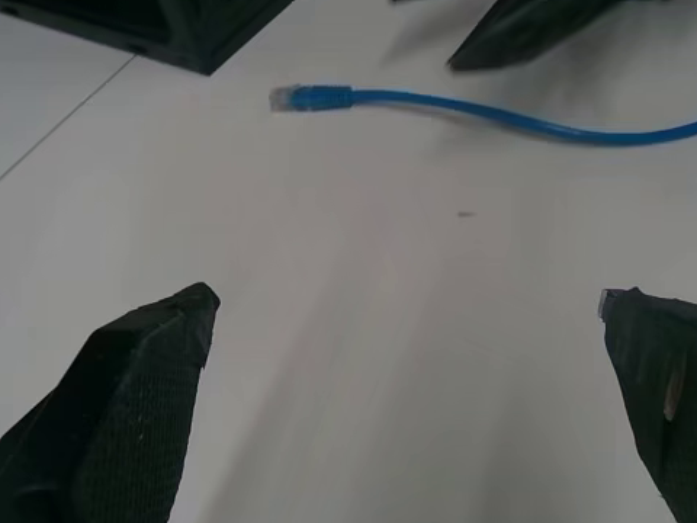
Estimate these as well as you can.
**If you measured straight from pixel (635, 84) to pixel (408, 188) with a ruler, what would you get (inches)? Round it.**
5 inches

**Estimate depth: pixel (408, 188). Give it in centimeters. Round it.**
24 centimeters

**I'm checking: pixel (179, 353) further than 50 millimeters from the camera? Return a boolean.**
true

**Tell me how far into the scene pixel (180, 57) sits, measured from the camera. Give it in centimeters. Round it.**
31 centimeters

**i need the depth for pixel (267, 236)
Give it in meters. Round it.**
0.23 meters

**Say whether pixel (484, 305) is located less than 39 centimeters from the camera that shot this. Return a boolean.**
true

